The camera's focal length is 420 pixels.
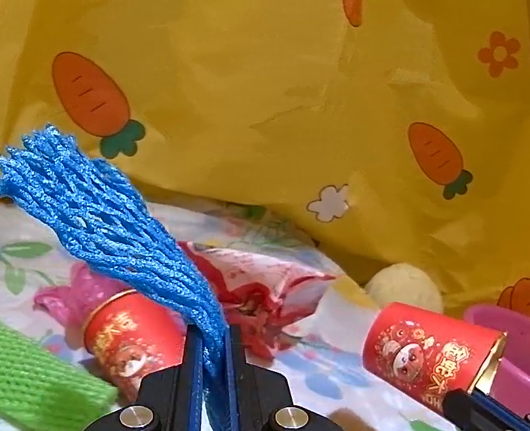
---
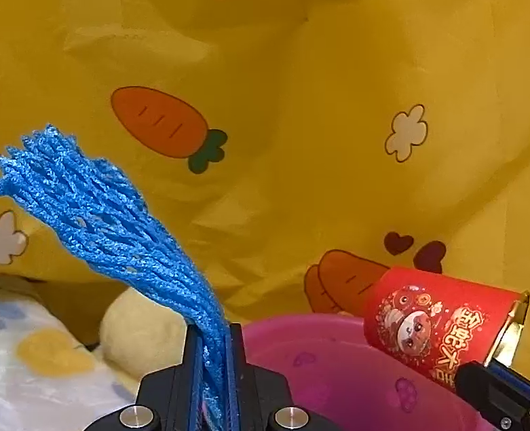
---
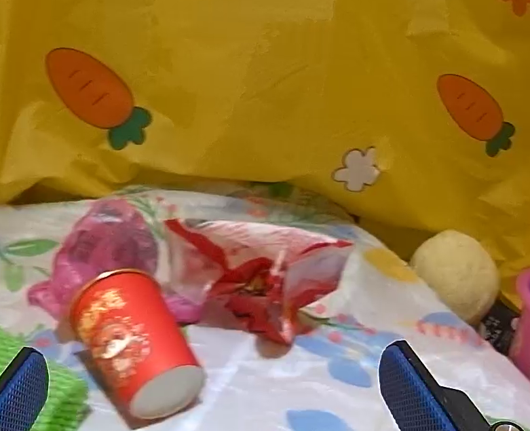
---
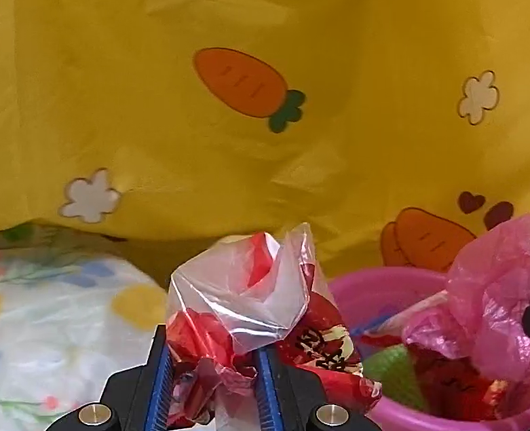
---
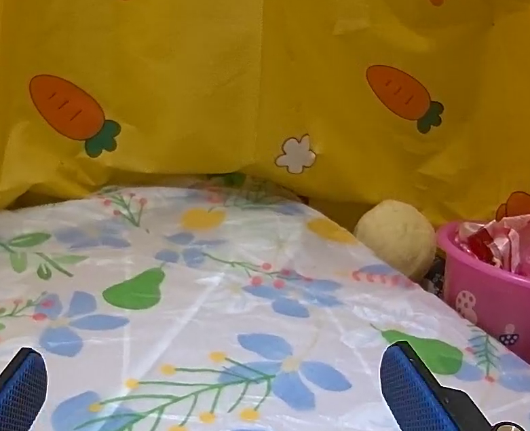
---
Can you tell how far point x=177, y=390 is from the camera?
about 10.7 in
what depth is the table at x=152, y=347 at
about 12.4 in
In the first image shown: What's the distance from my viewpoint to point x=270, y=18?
about 17.3 in
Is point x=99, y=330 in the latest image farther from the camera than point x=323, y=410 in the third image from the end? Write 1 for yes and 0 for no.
1
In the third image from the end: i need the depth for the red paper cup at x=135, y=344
about 8.5 in
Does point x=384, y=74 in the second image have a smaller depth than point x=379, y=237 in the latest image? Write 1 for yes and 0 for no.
1
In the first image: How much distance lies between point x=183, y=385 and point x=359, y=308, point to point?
about 17.9 in
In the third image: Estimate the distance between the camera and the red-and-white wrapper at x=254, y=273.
about 12.3 in
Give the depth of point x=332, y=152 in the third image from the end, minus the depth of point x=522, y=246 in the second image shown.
3.7 in
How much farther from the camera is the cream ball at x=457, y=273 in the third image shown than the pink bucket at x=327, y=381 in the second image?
3.6 in
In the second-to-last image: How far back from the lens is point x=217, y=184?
about 21.4 in
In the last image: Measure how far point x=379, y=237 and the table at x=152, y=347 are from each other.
about 16.1 in
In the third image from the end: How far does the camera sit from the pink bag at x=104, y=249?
about 11.0 in
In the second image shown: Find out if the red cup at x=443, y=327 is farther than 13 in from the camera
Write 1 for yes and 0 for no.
0
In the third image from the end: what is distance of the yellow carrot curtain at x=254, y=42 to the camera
about 16.7 in
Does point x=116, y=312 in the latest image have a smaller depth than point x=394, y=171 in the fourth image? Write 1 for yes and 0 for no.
1
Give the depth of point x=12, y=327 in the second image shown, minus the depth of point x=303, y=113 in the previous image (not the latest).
-8.5 in
